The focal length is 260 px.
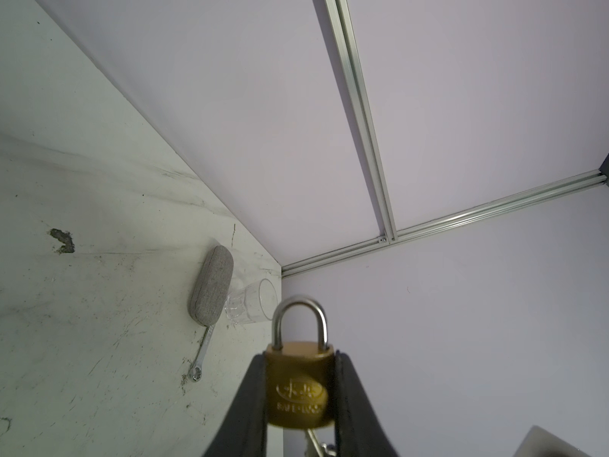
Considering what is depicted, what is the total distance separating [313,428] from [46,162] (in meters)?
0.416

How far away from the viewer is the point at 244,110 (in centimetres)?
50.9

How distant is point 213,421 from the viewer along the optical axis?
44.0cm

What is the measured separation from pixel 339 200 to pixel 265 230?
23.6cm

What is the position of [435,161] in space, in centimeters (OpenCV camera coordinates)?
(31.8, -15.3, 62.7)

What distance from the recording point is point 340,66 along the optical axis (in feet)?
1.495

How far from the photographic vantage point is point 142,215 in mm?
417

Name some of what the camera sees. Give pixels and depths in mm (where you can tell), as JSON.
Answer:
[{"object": "brass padlock", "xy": [302, 391], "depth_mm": 74}, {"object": "silver shackle", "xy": [300, 317]}]

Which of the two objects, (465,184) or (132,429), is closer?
(132,429)

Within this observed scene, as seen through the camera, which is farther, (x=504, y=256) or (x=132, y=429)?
(x=504, y=256)

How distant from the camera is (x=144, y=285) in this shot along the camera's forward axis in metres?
0.387

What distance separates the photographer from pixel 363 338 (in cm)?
74.0

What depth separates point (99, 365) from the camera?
0.997ft

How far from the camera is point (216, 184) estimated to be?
0.635m

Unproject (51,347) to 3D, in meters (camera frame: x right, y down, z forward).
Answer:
(-0.263, 0.115, 0.267)

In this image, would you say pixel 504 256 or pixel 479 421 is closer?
pixel 479 421

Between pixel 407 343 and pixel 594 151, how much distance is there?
2.154 feet

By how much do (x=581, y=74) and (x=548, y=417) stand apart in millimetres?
641
